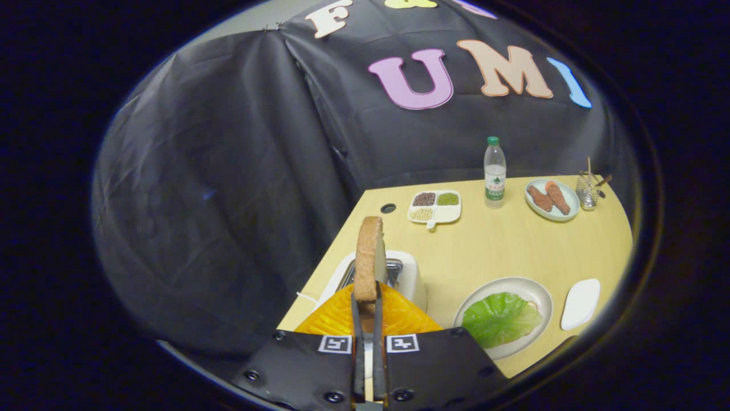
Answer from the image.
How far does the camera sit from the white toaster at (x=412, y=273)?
Roughly 22.3 cm
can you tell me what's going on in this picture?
a gripper is holding a slice of bread over a white toaster on a light table, with a plate of lettuce, a plate of meat, a divided dish and a bottle nearby.
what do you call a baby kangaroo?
a joey
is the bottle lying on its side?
no, it's standing upright
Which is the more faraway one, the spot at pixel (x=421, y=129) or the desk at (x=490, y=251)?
The spot at pixel (x=421, y=129)
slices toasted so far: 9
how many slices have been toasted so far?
9 slices have been toasted so far.
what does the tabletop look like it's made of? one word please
wood
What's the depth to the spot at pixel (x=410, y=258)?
Roughly 24.5 cm
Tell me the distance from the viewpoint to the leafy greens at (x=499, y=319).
Roughly 21.3 cm
